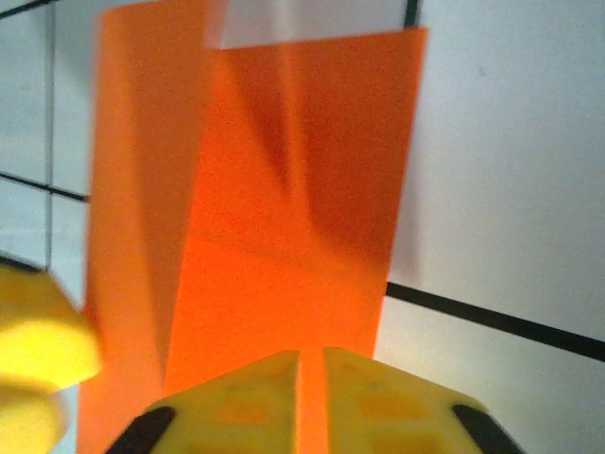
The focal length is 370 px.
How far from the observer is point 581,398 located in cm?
7.6

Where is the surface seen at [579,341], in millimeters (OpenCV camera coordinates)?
(56, 23, 75)

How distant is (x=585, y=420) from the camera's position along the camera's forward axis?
7.6cm

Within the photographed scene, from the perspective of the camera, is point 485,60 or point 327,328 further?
point 327,328

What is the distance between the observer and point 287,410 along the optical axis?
6.3 centimetres

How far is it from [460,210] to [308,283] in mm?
48

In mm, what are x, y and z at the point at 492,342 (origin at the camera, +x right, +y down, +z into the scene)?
(44, 25, 84)

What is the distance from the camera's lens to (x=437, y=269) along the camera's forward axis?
0.091 metres

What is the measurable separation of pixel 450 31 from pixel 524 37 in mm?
16

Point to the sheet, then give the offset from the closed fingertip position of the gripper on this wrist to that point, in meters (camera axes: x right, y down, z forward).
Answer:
(293, 189), offset (-0.005, -0.047, 0.020)

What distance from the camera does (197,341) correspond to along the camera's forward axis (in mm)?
145

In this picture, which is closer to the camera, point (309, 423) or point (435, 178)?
point (435, 178)

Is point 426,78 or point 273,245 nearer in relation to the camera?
point 426,78

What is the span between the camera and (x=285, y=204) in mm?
115

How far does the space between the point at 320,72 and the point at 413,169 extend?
39 mm

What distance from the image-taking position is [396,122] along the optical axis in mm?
94

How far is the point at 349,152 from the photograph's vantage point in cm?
10.2

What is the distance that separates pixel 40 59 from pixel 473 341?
0.834 ft
